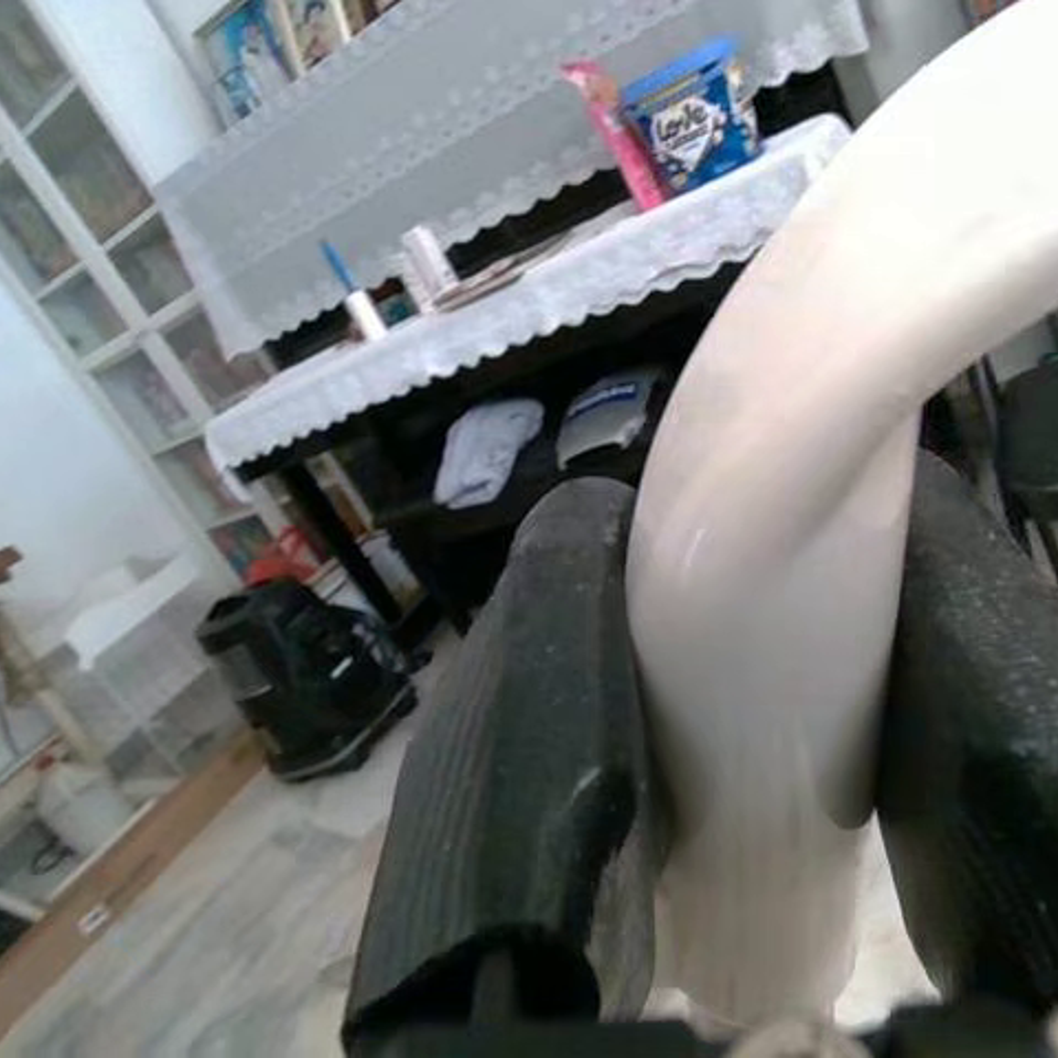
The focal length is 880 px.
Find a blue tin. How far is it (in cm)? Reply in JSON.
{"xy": [691, 111], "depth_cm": 120.0}
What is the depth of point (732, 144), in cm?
121.3
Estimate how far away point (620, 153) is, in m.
1.250
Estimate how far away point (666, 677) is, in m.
0.066
